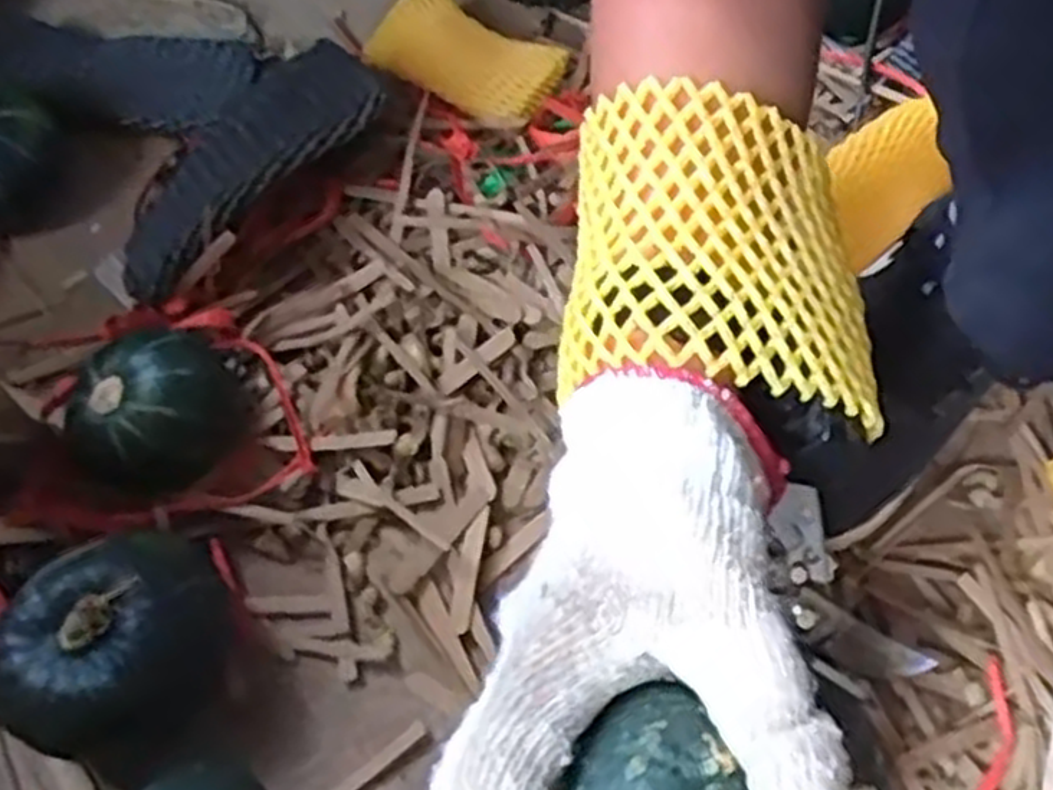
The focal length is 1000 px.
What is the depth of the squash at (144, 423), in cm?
46.0
